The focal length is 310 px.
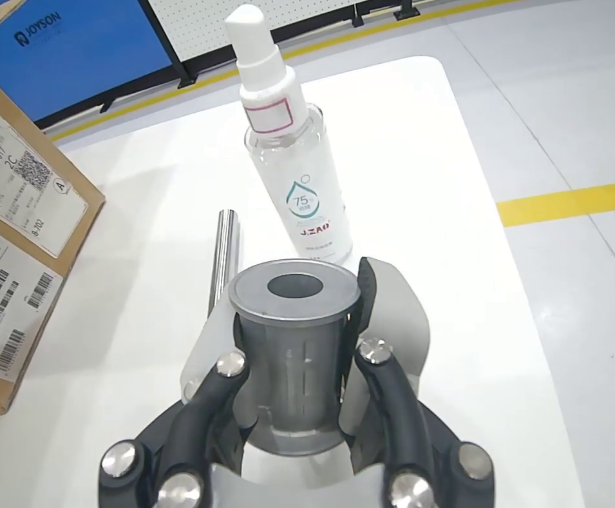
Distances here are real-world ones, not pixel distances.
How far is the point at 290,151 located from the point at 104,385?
0.20m

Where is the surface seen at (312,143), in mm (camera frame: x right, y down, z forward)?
(2, -50, 146)

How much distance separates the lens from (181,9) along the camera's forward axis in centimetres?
191.4

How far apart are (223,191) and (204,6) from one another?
7.281 ft

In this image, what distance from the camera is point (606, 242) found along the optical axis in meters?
0.77

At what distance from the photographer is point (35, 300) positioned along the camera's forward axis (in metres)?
0.26

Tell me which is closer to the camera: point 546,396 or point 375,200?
point 546,396

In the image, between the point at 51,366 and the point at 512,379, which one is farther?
the point at 51,366

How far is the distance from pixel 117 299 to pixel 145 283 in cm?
2.6

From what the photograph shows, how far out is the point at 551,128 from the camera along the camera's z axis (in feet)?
3.43

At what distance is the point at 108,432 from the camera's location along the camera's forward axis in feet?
0.63

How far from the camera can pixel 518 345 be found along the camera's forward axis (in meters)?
0.15

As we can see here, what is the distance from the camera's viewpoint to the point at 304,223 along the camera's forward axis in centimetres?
18.2

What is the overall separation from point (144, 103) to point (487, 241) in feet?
8.52

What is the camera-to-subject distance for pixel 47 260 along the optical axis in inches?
10.88

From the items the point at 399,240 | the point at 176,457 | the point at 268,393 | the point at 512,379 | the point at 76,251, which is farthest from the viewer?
the point at 76,251

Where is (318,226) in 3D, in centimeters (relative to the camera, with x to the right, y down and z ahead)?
(0.6, -1.4, 18.4)

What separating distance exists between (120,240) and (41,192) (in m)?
0.08

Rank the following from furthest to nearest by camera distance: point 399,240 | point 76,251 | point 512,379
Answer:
1. point 76,251
2. point 399,240
3. point 512,379

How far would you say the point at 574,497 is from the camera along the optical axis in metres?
0.11

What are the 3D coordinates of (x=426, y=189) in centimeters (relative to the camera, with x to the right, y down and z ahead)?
(8.7, -4.5, 22.8)

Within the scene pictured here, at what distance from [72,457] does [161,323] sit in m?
0.10

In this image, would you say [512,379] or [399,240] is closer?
[512,379]
